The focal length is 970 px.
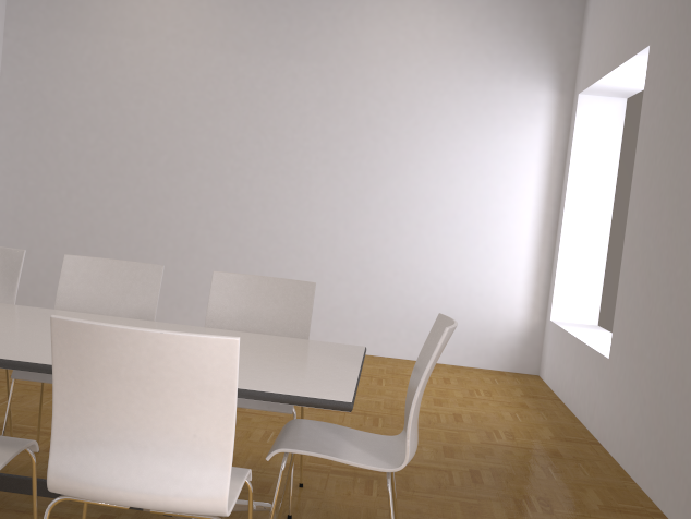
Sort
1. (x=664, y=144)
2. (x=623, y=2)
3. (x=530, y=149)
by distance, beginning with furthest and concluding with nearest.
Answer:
(x=530, y=149), (x=623, y=2), (x=664, y=144)

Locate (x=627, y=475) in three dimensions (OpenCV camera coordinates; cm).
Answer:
(152, 117, 530)

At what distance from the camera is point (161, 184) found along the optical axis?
878 cm

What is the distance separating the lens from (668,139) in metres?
5.34

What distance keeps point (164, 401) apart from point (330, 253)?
6397 millimetres

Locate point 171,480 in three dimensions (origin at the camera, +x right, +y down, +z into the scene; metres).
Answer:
(-0.43, 0.55, 2.39)

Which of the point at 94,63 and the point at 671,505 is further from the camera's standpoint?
the point at 94,63

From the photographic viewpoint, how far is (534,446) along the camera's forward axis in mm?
5759

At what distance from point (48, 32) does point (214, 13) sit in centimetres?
155

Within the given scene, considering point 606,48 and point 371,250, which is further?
point 371,250

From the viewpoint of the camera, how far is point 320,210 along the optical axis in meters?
8.72

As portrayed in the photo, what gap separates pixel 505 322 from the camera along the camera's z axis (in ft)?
28.5

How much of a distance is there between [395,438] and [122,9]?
6393mm

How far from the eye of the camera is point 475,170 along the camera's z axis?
8.63 m

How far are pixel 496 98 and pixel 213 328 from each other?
5.29 meters

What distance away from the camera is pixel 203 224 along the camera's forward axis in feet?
28.8

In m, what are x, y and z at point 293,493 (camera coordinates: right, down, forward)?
(-0.23, 1.03, 4.24)

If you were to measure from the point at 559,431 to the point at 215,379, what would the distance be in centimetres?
438

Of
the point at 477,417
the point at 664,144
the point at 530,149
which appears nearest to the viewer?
the point at 664,144

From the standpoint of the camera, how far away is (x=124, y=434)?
7.83ft

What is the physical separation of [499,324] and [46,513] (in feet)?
21.5

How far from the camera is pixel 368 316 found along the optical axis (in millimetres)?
8740

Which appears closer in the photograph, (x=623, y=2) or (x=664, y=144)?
(x=664, y=144)
